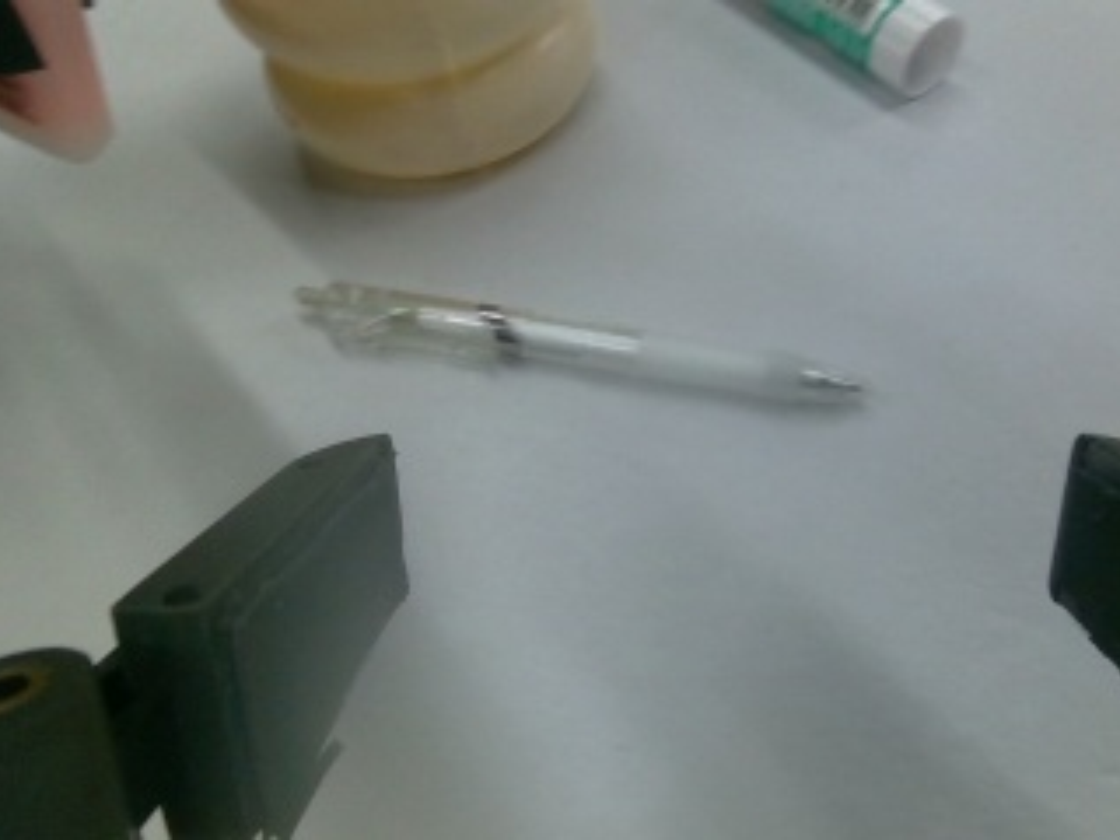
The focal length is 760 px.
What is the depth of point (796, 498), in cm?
16.5
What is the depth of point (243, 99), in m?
0.27
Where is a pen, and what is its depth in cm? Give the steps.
Location: (376, 320)
Edges: (310, 310), (858, 383)
Apparent size = √((858 - 310)² + (383 - 310)²) = 553 px
Real size ≈ 14.3 cm
Depth = focal length · real size / apparent size = 760 · 14.3 / 553 = 19.7 cm
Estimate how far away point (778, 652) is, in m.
0.15
